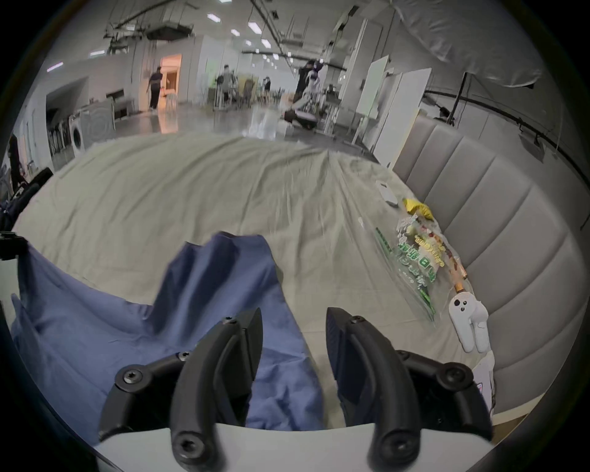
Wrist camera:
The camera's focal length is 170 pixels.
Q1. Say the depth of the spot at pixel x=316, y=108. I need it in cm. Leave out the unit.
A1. 309.4

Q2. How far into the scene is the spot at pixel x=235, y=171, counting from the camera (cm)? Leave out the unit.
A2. 42.9

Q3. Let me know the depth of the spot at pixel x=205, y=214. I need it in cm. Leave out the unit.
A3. 29.6

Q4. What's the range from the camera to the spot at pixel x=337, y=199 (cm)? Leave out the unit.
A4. 43.0

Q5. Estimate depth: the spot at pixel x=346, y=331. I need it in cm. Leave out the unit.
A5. 7.2

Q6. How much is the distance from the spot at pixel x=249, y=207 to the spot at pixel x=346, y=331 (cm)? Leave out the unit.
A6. 30.5

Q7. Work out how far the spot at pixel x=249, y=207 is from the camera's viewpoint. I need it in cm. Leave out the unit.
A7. 33.6

